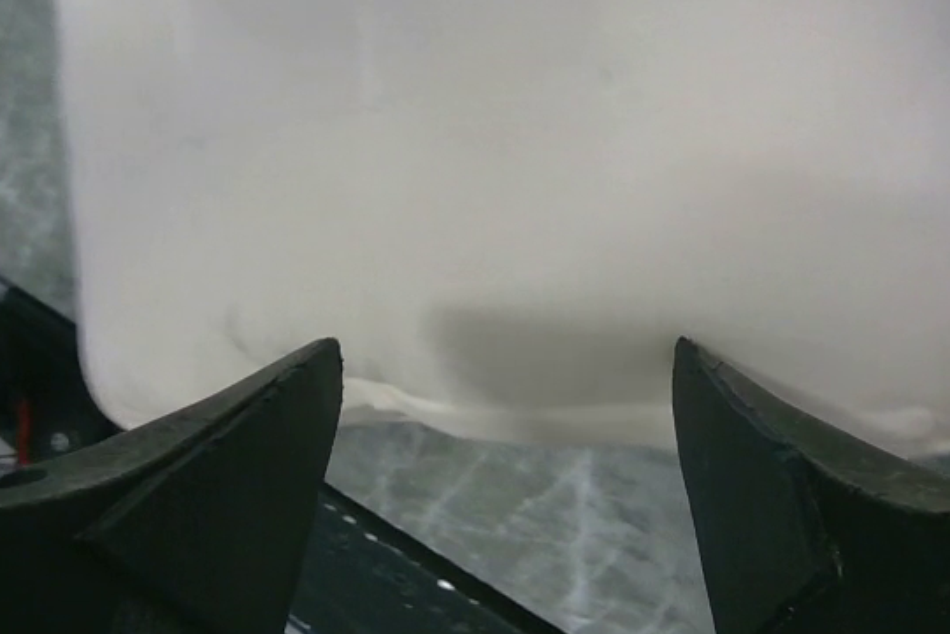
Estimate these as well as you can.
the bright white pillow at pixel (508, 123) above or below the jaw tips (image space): Above.
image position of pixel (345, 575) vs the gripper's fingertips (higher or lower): Lower.
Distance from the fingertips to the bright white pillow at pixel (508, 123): 55 millimetres.
